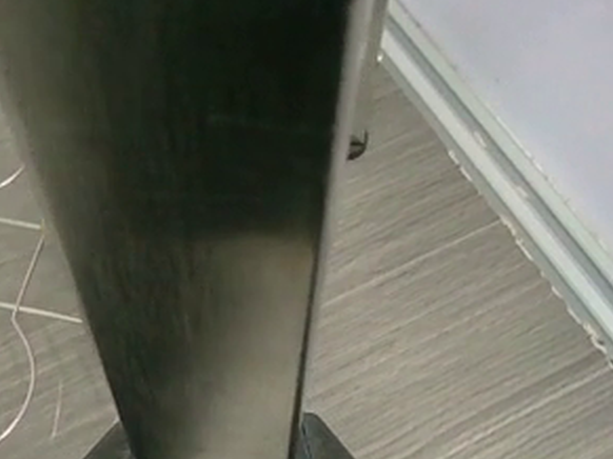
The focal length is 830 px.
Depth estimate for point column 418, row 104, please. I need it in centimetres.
roughly 46.8 cm
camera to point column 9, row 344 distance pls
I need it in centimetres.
roughly 37.9 cm
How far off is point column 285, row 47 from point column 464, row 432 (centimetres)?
roughly 33.7 cm
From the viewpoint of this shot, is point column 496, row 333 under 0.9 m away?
yep
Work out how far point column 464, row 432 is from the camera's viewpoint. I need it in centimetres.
roughly 36.3 cm
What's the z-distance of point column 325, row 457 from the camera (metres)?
roughly 0.114 m
